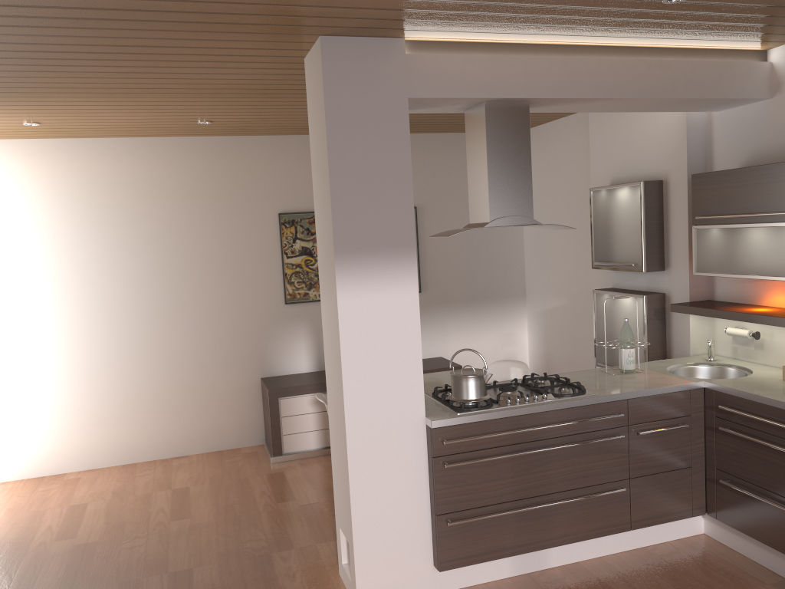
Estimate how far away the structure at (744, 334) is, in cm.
406.3
